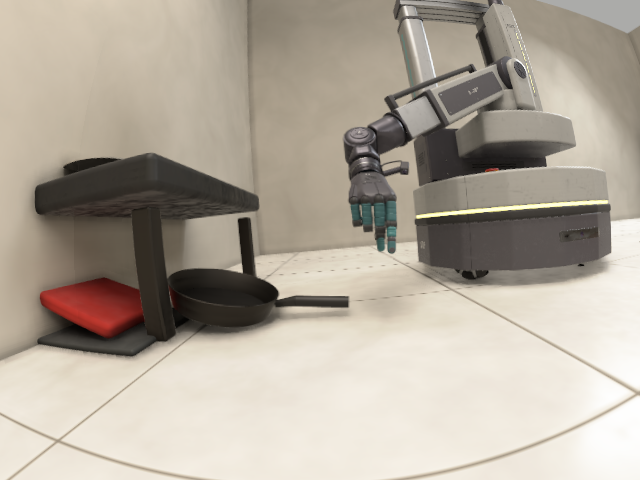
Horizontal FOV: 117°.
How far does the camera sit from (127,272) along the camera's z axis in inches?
28.48

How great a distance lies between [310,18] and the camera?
217.7cm

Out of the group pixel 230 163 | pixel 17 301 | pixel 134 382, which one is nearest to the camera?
pixel 134 382

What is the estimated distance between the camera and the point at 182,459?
177 mm

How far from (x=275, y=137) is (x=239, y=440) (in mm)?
2242

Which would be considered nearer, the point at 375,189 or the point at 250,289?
the point at 375,189

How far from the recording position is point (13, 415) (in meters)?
0.175

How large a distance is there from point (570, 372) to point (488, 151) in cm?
74.7

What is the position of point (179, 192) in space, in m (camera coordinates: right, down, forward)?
(-0.242, -0.082, 0.498)

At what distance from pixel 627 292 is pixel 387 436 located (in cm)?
53.4

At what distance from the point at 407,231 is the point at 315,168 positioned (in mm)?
811

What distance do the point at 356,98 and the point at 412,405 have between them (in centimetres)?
231.2

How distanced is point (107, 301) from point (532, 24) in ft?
12.249

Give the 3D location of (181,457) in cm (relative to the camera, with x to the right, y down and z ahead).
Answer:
(-10.4, 16.3, 17.9)

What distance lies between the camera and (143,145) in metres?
0.828

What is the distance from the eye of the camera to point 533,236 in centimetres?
55.3

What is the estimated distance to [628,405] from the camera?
136 millimetres

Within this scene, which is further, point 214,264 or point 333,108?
point 333,108

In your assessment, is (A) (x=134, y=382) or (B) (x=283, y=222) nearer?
(A) (x=134, y=382)

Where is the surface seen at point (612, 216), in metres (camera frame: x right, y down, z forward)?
(2.881, -0.231, 2.127)

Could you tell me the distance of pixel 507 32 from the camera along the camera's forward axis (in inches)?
31.61

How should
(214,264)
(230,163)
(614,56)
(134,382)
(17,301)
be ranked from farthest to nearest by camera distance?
(614,56), (230,163), (214,264), (17,301), (134,382)

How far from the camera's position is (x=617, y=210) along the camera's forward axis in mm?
2121
